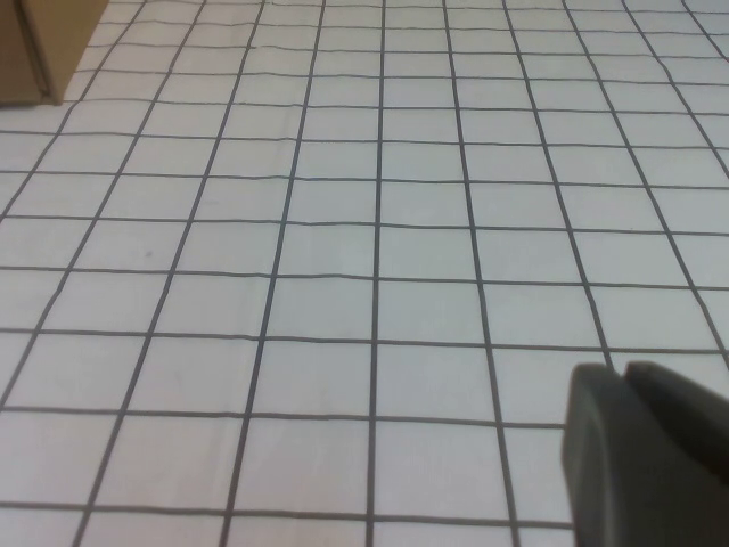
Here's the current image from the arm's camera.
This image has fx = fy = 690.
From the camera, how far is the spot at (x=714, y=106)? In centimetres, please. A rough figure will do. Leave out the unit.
43
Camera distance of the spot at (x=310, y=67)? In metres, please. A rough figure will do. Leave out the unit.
0.47
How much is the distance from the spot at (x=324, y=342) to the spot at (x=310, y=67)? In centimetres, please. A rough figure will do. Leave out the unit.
25
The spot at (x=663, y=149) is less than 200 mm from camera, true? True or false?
false
